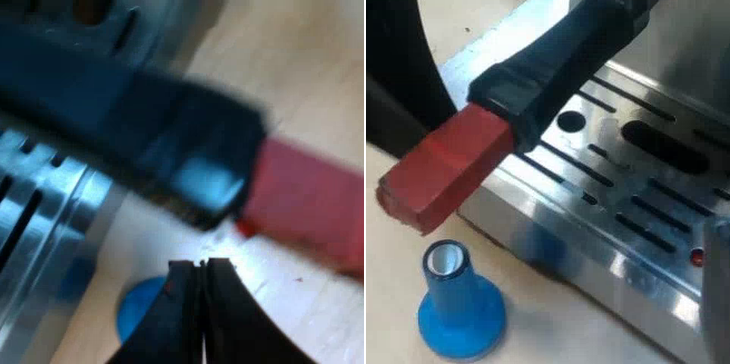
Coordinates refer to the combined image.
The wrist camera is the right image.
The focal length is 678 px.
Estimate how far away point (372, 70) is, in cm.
22.8
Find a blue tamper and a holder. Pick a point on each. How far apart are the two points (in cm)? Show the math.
Blue tamper: pixel (459, 300), depth ≈ 35.2 cm
Holder: pixel (570, 56), depth ≈ 25.0 cm
Difference across the image ≈ 12.6 cm
Depth difference = 35.2 − 25.0 = 10.2 cm
Distance = √(difference across the image² + depth difference²) = √(12.6² + 10.2²) = 16.2 cm
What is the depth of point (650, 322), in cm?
35.1
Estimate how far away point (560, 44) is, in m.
0.25
